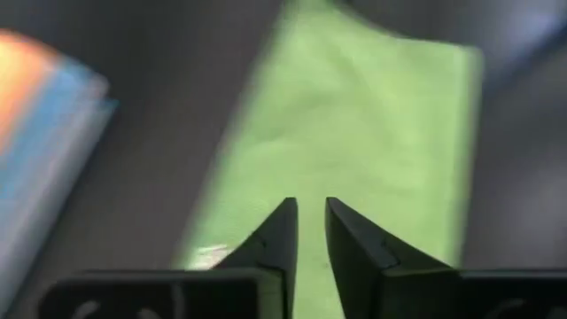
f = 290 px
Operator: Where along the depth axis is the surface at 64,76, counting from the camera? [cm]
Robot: 19.3 centimetres
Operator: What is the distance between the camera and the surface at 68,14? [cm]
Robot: 23.5 centimetres
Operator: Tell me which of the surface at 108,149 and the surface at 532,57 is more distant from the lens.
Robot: the surface at 532,57
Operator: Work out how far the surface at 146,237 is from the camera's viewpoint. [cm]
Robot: 20.3 centimetres
